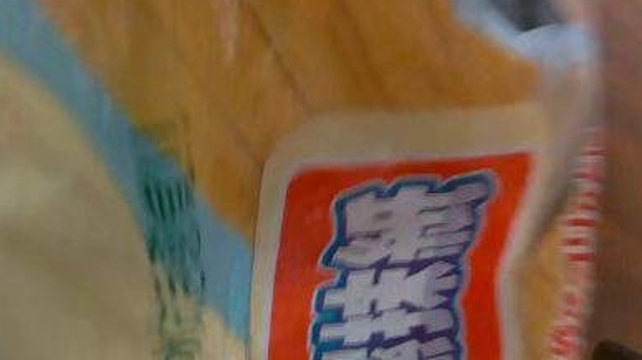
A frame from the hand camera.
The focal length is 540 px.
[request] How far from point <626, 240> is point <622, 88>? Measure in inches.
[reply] 2.0 inches
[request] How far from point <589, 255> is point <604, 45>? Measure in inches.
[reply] 2.5 inches
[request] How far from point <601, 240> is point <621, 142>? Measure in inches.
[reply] 1.2 inches
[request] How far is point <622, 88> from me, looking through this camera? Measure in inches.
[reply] 6.6 inches
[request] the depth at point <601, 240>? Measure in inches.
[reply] 6.8 inches
